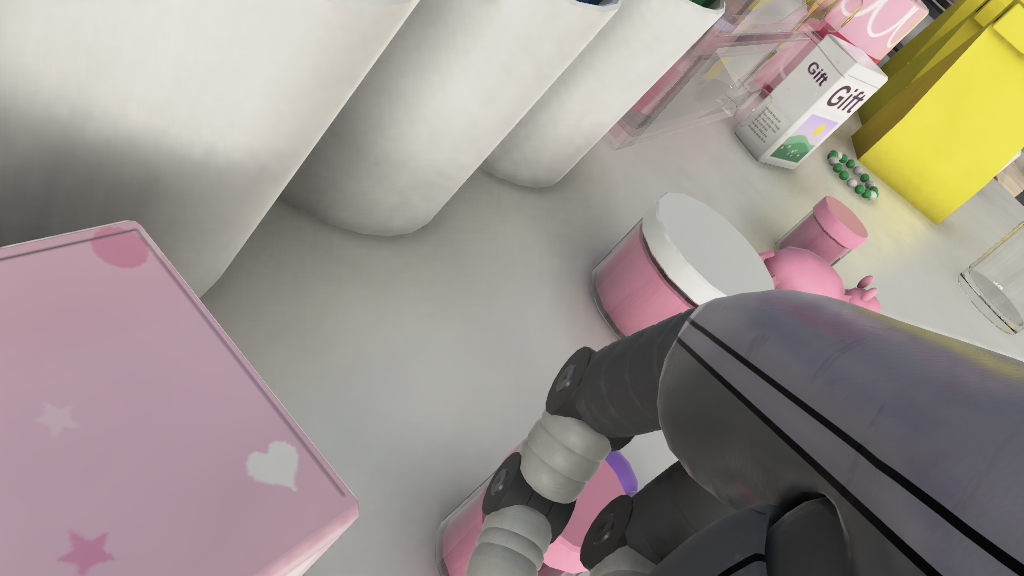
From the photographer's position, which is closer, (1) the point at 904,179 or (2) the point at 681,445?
(2) the point at 681,445

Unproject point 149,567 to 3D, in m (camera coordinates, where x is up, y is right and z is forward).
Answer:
(-0.039, -0.050, 0.117)

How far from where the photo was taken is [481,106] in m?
0.279

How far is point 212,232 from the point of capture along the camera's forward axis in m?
0.216

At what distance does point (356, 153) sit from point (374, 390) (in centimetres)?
8.1

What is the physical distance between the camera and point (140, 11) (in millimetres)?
156

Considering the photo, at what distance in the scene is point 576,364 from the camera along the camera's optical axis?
17.0 centimetres

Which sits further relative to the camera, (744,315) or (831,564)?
(744,315)

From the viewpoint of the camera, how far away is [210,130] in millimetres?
182

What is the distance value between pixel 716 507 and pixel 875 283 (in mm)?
543

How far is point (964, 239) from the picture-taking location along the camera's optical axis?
2.953ft

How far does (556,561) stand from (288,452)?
95mm

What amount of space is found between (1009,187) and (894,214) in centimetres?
664.1

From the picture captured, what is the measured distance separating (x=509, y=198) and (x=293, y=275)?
0.141 meters

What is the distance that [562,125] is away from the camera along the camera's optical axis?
384 mm

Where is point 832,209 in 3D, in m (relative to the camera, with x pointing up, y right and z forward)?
(0.049, 0.200, 0.526)

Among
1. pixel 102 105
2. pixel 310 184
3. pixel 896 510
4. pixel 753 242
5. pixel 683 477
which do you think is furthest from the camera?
pixel 753 242

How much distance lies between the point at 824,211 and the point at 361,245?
33.3cm

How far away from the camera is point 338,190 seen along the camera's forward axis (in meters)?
0.297

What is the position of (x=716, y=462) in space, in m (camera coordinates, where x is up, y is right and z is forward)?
(-0.021, 0.024, 0.101)

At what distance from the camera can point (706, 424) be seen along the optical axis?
102mm

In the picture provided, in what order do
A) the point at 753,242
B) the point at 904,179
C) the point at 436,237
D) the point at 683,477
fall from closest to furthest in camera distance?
the point at 683,477 < the point at 436,237 < the point at 753,242 < the point at 904,179
